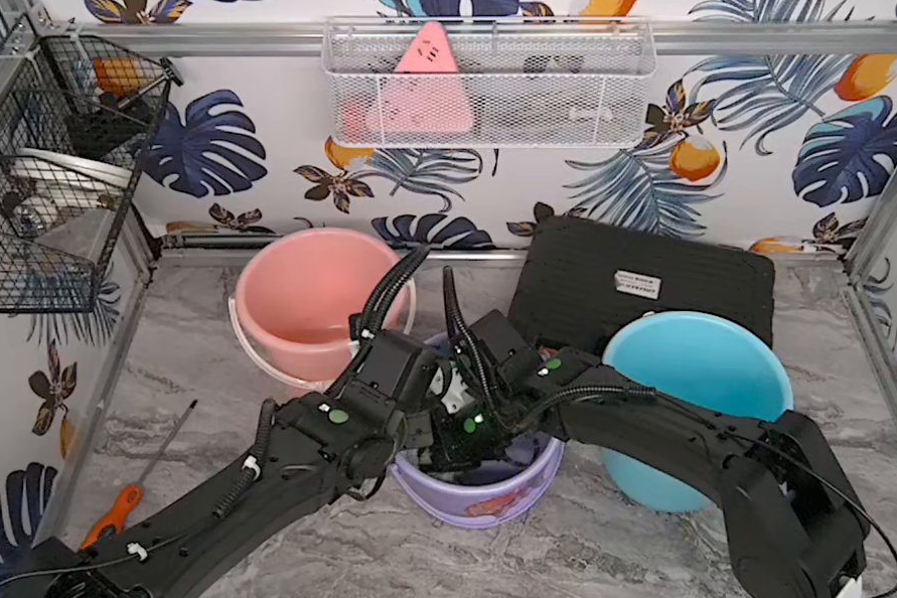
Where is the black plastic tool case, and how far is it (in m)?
(589, 280), 1.114 m
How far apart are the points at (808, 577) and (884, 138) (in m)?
0.82
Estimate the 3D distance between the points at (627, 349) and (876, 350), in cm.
51.6
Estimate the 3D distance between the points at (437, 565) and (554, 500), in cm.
17.2
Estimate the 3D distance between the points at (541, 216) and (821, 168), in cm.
43.0
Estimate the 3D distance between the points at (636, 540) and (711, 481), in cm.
41.2
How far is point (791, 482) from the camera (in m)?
0.59
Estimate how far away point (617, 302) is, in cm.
109.9
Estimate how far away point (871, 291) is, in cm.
125.7
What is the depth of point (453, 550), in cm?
92.4
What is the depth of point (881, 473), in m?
0.99
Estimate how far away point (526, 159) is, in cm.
112.6
